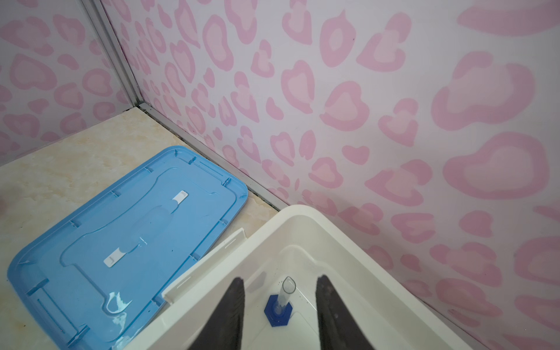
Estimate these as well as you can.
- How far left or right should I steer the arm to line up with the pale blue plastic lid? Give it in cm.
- 27.3 cm left.
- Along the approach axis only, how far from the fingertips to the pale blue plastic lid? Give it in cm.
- Roughly 12.0 cm.
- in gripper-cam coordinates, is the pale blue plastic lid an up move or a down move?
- Down.
